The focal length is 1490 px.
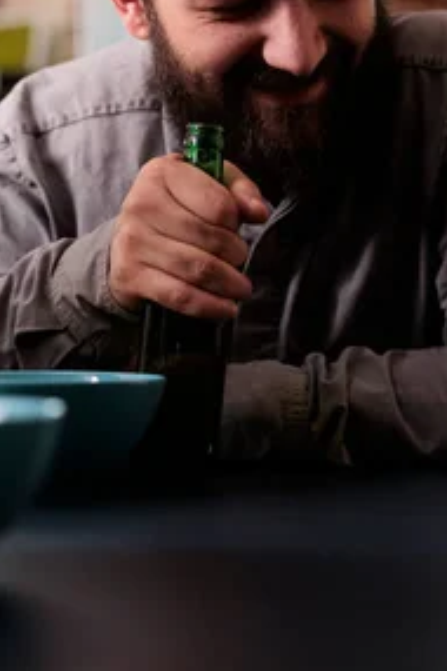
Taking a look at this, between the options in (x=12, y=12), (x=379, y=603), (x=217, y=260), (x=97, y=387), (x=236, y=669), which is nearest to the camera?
(x=236, y=669)

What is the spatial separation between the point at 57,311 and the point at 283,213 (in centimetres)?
33

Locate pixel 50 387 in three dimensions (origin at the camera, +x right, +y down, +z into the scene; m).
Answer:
(-0.11, 0.03, 0.91)

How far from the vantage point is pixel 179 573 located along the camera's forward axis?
67cm

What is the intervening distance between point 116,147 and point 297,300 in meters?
0.28

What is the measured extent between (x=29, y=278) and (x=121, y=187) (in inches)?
14.4

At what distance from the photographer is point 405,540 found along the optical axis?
2.52 ft

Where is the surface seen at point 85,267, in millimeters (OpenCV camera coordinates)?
(-113, -56, 1221)

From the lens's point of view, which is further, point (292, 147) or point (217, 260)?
point (292, 147)

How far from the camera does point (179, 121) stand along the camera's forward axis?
5.33 feet

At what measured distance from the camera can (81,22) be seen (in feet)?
17.3

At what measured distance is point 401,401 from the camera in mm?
1249

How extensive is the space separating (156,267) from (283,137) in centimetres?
44

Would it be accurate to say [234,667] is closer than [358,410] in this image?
Yes

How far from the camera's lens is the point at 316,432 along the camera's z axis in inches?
48.3

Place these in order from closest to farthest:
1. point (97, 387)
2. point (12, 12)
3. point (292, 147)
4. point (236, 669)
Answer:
point (236, 669), point (97, 387), point (292, 147), point (12, 12)

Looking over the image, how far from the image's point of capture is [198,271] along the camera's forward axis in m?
1.08

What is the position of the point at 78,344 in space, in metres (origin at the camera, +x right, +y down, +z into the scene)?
(-0.12, 0.01, 1.26)

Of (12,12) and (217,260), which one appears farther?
(12,12)

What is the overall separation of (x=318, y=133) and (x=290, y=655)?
1.02 m

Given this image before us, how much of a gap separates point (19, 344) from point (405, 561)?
26.0 inches

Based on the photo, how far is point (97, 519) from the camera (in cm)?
84

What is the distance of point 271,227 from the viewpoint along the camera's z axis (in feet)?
4.98
